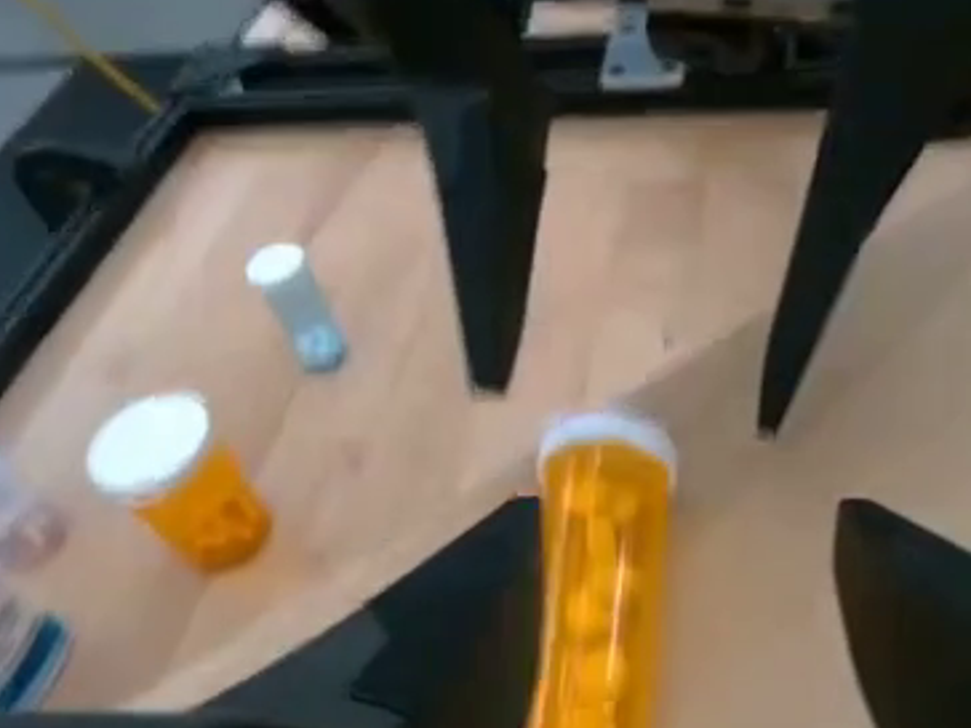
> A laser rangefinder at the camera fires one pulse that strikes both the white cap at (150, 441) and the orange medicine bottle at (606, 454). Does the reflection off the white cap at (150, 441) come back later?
Yes.
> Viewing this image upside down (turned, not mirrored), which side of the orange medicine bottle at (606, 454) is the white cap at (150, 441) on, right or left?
Right.
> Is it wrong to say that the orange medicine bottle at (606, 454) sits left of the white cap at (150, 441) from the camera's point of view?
Yes.
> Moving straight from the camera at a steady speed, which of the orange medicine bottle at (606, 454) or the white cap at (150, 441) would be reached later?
The white cap.
